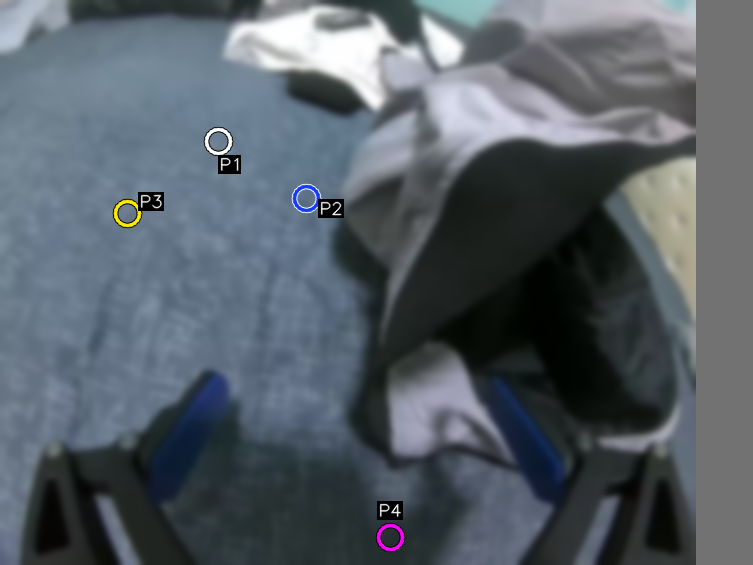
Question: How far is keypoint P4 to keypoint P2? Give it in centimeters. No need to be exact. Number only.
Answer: 23

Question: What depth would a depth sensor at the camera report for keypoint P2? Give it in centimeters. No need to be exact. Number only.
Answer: 23

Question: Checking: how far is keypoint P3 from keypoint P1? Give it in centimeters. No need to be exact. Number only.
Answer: 11

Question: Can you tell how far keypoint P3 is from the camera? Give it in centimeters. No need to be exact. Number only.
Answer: 17

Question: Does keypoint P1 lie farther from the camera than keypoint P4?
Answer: yes

